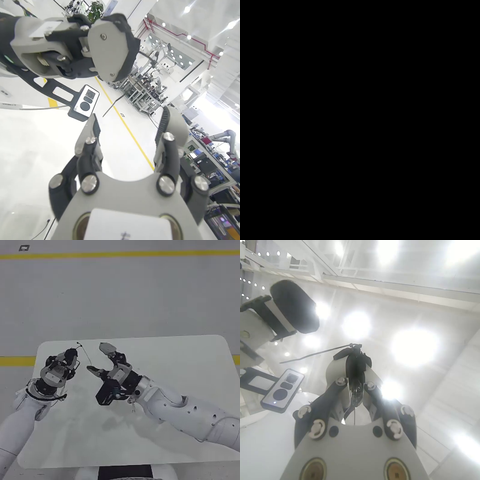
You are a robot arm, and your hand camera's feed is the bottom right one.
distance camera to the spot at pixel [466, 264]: 5 ft
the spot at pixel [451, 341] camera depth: 6 ft
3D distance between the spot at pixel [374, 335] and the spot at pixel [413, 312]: 3 ft
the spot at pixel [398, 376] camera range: 8 ft
